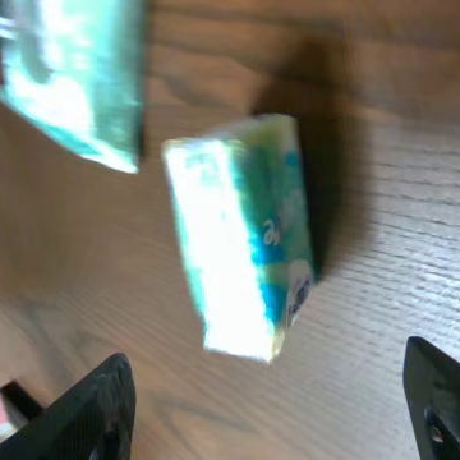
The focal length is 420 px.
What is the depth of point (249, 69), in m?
0.159
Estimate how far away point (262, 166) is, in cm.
12.9
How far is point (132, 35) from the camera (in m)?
0.180
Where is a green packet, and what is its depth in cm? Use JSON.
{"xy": [233, 166], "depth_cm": 12.0}
